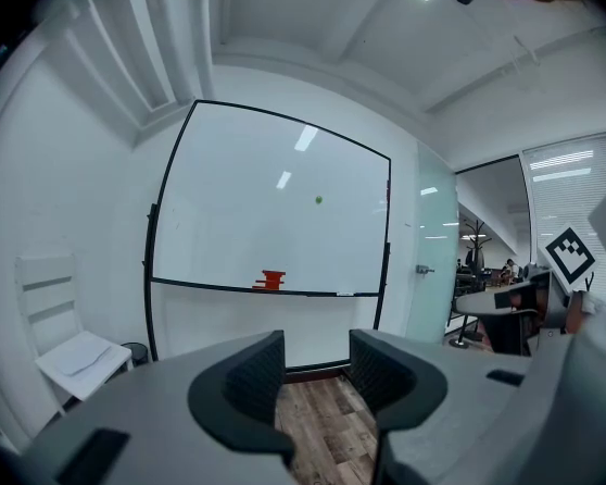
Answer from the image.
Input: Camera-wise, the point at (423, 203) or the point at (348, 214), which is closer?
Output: The point at (348, 214)
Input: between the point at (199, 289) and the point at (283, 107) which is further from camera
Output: The point at (283, 107)
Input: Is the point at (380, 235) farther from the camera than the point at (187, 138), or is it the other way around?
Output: The point at (380, 235)
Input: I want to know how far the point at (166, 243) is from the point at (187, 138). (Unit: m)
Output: About 0.49 m
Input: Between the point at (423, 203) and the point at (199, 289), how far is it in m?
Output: About 2.04 m
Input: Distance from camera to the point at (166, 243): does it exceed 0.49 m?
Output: Yes
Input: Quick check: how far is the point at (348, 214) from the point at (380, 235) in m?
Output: About 0.25 m
